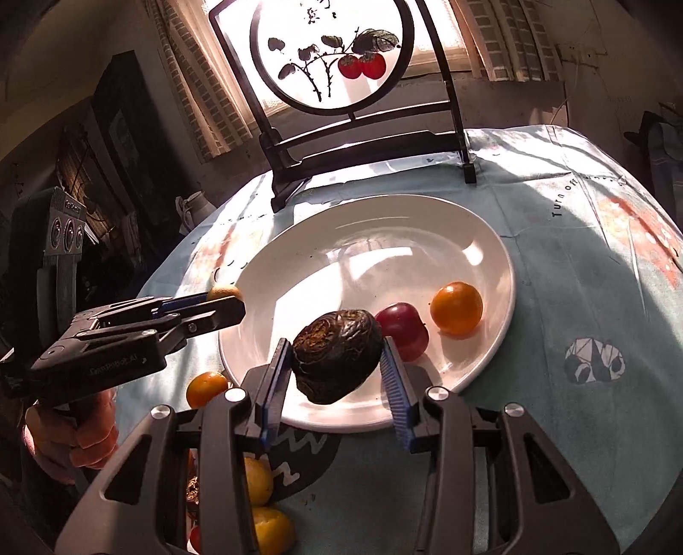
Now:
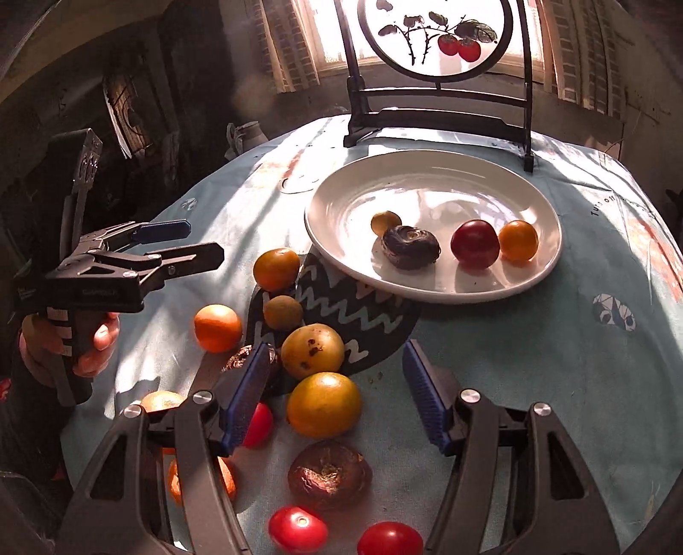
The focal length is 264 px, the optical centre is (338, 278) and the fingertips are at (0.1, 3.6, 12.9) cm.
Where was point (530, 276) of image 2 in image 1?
[479, 352]
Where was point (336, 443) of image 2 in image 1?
out of view
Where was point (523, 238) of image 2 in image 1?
[460, 307]
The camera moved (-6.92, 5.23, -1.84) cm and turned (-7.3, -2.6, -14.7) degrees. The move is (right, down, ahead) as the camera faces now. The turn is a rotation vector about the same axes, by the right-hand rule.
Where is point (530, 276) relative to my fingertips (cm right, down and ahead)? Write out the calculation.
Same point in image 1: (479, 352)
Lens distortion: too large to triangulate
Depth ≈ 16.8 cm
Right of the camera ≈ 15.2 cm
Down from the camera ≈ -0.2 cm
From the fingertips = (right, down, depth) − fingertips = (15.2, -0.2, 16.8) − (0.1, 3.6, 12.9) = (15.1, -3.8, 3.9) cm
Is that point where the fingertips would close? no
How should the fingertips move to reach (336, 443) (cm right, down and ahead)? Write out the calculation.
Same point in image 1: out of view, so can't triangulate
Depth ≈ 11.9 cm
Right of the camera ≈ -0.1 cm
Down from the camera ≈ 8.7 cm
From the fingertips = (right, down, depth) − fingertips = (-0.1, 8.7, 11.9) − (0.1, 3.6, 12.9) = (-0.2, 5.1, -1.0) cm
Is that point where the fingertips would close? no
